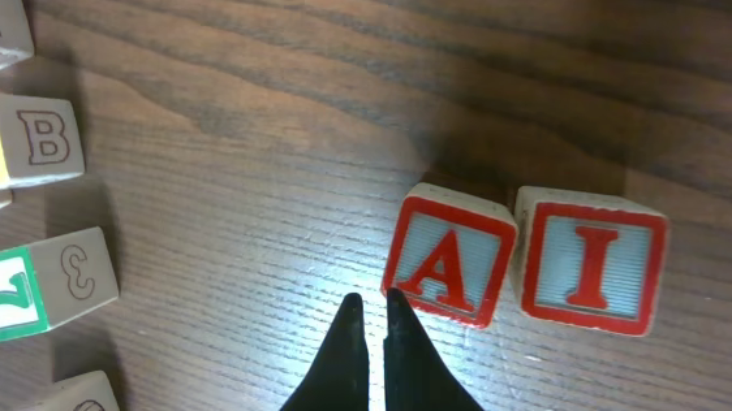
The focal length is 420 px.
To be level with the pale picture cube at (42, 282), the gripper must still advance four centimetres.
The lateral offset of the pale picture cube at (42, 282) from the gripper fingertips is eleven centimetres to the left.
